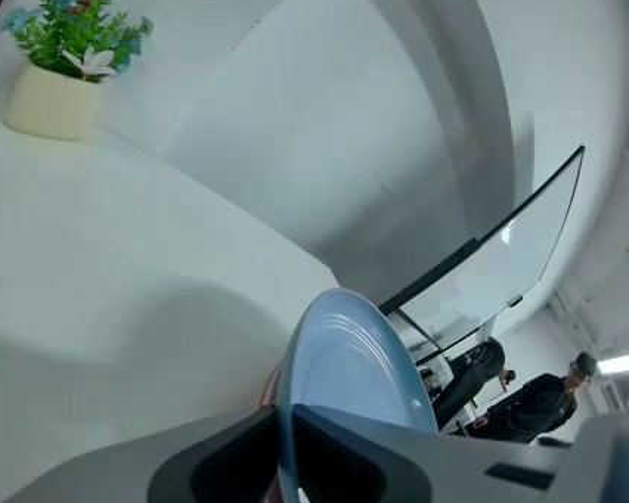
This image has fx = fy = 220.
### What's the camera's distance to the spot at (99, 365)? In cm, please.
8.7 cm.

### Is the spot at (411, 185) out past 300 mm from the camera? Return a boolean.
True

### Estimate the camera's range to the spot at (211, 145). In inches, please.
19.7 in.

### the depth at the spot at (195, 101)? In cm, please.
30.8 cm.

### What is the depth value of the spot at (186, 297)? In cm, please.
18.6 cm.

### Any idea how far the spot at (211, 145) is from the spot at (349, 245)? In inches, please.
23.8 in.

